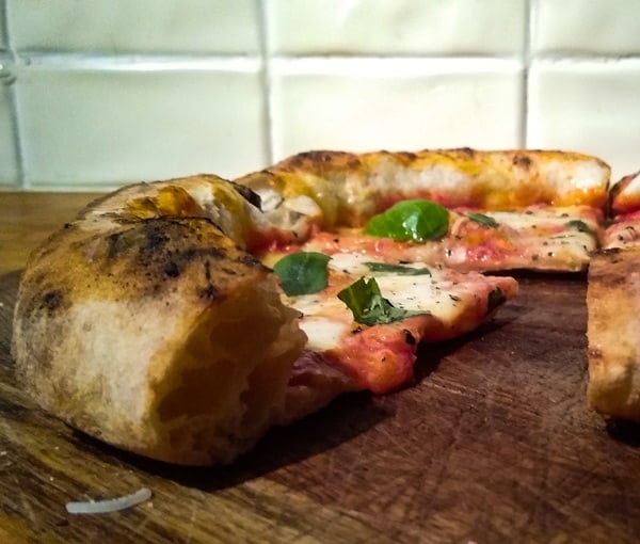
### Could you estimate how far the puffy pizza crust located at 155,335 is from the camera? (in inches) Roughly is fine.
16 inches

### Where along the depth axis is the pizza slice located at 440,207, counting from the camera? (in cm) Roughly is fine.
59 centimetres

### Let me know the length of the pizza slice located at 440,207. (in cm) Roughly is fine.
16 centimetres

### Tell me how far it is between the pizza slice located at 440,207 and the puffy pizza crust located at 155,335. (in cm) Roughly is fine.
22 centimetres

